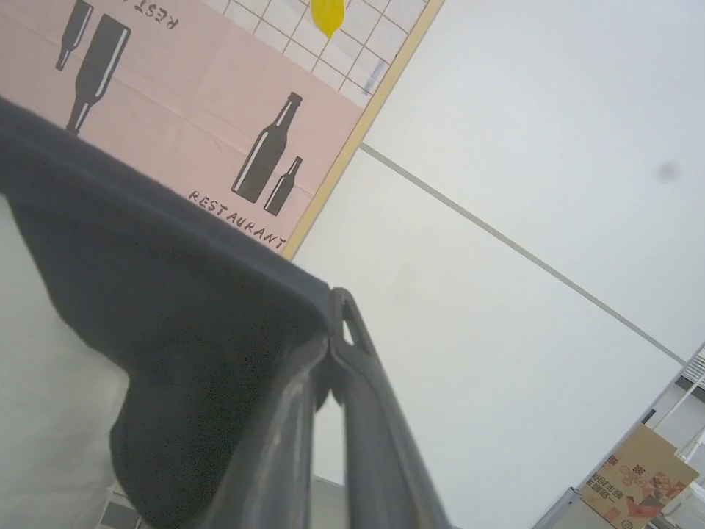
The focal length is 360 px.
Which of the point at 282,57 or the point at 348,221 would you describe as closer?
the point at 282,57

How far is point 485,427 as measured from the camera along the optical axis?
3.355 feet

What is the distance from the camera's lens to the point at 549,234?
876 mm

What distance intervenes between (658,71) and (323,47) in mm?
773

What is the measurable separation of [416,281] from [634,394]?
30.94 inches

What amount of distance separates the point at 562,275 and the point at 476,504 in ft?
2.38

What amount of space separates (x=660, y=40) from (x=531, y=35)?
1.028 feet

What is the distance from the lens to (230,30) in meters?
0.48

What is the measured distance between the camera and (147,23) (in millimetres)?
474

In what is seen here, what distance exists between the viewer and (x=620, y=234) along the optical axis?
920mm

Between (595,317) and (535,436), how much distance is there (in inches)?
14.84

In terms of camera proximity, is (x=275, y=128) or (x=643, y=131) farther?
(x=643, y=131)

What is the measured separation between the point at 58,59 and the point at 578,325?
1.21 m

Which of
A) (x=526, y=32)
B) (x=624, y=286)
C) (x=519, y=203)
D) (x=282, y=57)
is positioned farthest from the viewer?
(x=624, y=286)

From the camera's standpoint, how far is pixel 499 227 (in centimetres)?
84.2

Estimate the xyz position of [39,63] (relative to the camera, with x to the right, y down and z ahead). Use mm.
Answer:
(-445, -288, 457)

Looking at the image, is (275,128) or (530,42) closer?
(275,128)

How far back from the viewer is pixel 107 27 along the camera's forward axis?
1.537 feet

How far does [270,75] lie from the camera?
0.52 meters

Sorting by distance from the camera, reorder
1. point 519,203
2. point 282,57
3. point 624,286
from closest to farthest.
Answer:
point 282,57
point 519,203
point 624,286

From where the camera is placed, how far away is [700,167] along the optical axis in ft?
2.90

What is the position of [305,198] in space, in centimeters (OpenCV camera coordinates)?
(-7.8, -10.9, 59.5)

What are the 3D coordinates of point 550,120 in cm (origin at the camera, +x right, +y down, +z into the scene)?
(41.4, -30.3, 79.2)
